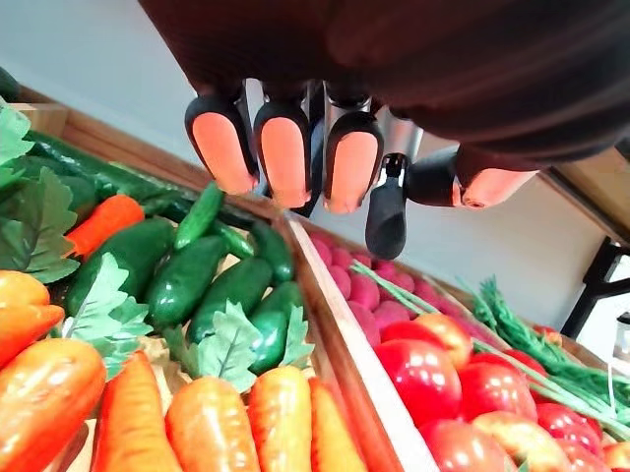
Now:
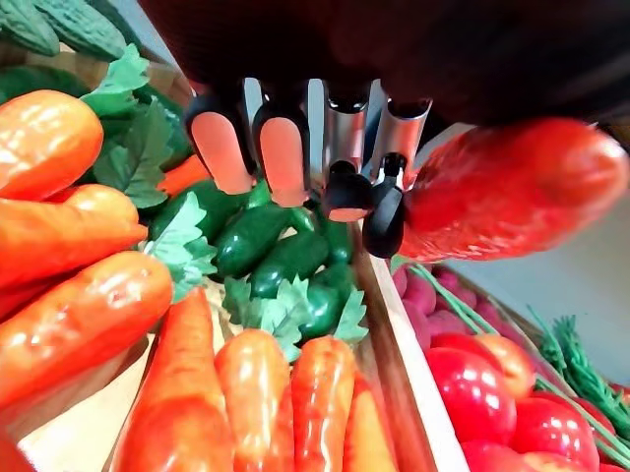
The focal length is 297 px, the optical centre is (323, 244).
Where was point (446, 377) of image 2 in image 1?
[397, 368]
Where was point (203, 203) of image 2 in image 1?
[123, 260]
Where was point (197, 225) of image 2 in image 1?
[120, 288]
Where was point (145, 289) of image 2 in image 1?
[71, 379]
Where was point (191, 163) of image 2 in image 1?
[101, 212]
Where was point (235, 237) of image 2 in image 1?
[168, 286]
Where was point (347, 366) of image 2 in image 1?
[306, 389]
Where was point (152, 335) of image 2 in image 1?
[92, 420]
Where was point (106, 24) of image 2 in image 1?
out of view
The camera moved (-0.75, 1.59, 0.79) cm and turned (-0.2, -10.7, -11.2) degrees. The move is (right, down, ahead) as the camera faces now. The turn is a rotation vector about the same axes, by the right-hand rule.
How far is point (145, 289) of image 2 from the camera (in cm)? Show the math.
Match in image 1: (71, 379)
Lens distortion: small
With the camera's turn undone = (71, 379) rotated by (0.2, 10.7, 11.2) degrees = (137, 321)
Shift in y = 321 - 289 = 32 px
Pixels from centre = 321 - 244 = 77 px
Depth = (focal length * move down - pixels from centre * move ahead) / shift = (297 * 1.59 - 77 * 0.79) / 32 = (472.23 - 60.83) / 32 = 411.4 / 32 = 12.9 cm
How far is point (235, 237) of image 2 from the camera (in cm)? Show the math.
Match in image 1: (168, 286)
Lens distortion: small
With the camera's turn undone = (168, 286) rotated by (0.2, 10.7, 11.2) degrees = (228, 258)
Shift in y = 258 - 237 = 21 px
Pixels from centre = 258 - 244 = 14 px
Depth = (focal length * move down - pixels from centre * move ahead) / shift = (297 * 1.59 - 14 * 0.79) / 21 = (472.23 - 11.06) / 21 = 461.17 / 21 = 22.0 cm
